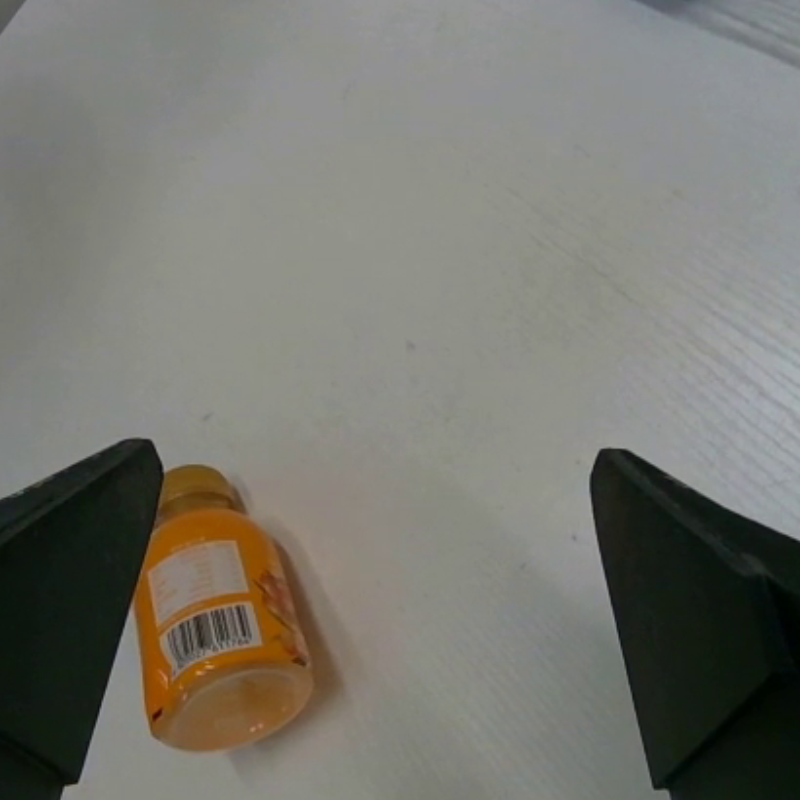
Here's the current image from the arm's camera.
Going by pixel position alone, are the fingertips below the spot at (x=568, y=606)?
no
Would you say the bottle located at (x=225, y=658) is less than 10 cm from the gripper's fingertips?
no
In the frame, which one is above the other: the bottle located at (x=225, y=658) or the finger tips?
the finger tips
